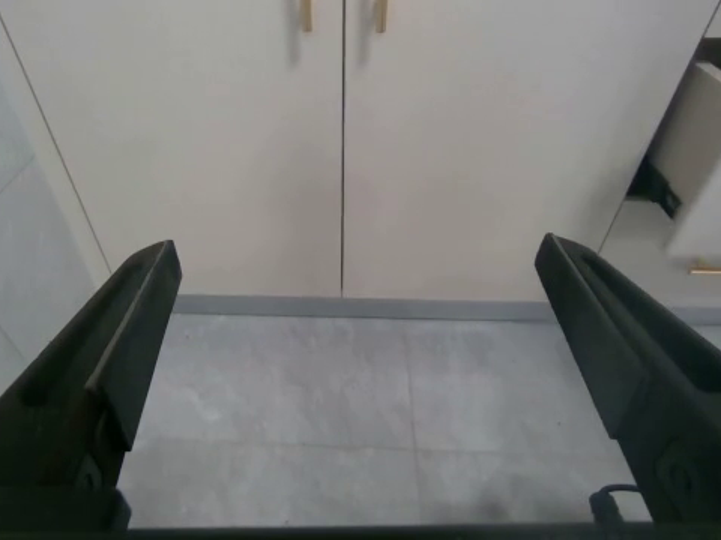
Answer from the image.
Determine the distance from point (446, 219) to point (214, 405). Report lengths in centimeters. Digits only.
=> 52.4
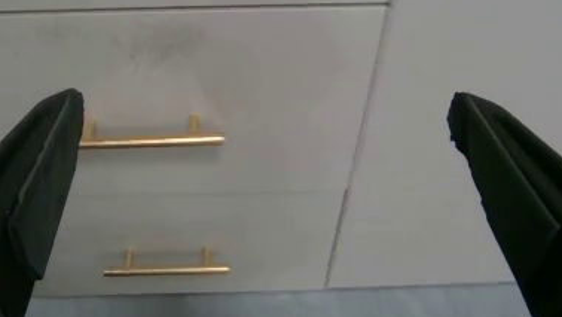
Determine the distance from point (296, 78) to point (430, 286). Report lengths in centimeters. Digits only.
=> 51.7
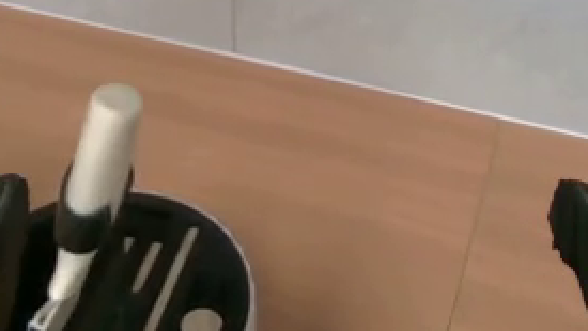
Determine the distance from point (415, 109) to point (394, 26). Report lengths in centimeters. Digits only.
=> 9.4
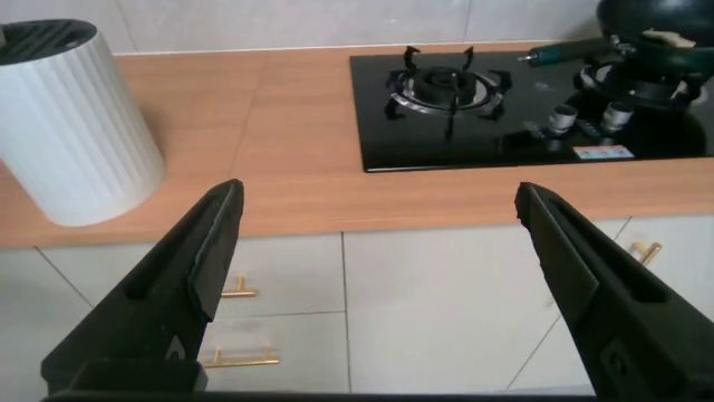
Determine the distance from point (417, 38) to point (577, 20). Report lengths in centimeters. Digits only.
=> 38.7
